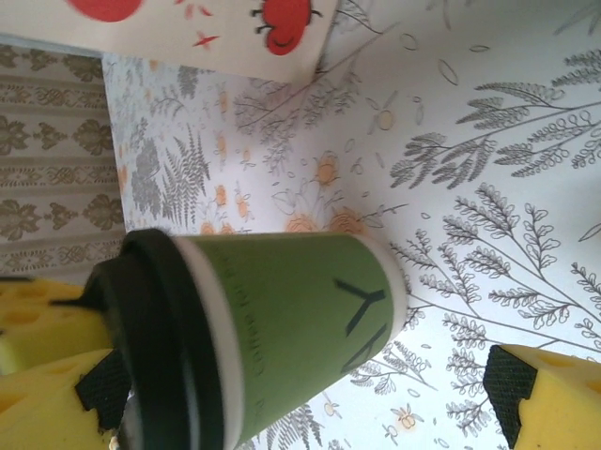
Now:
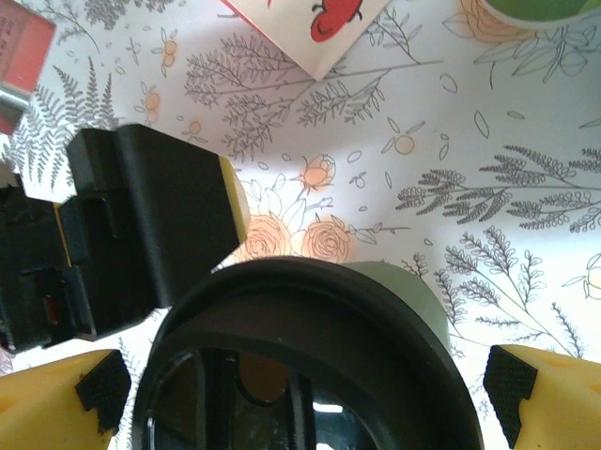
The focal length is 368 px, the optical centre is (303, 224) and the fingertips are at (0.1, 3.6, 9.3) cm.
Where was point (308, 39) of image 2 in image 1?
[272, 56]
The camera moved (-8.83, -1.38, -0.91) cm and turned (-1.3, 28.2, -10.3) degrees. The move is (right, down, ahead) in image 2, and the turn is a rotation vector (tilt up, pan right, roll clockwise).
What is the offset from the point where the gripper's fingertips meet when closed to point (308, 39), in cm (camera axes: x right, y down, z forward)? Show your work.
In image 1: (272, 56)
Lens distortion: small
With the camera's turn undone = (272, 56) rotated by (1.3, -28.2, 10.3) degrees = (104, -4)
Disparity in x = 104 - 308 = -204 px
Pixels from centre = 104 - 303 = -199 px
Depth = (focal length * move right - pixels from centre * move ahead) / disparity = (368 * (-8.83) - (-199) * (-0.91)) / (-204) = (-3249.44 - 181.09) / (-204) = -3430.53 / (-204) = 16.8 cm
Right of the camera = (x - centre x) * depth / focal length = (308 - 303) * 16.8 / 368 = 0.2 cm
Down from the camera = (y - centre y) * depth / focal length = (39 - 224) * 16.8 / 368 = -8.4 cm
Offset = (right, down, depth) - fingertips = (0.2, -8.4, 16.8) - (0.1, 3.6, 9.3) = (0.1, -12.0, 7.5) cm
Is that point where the fingertips would close? no
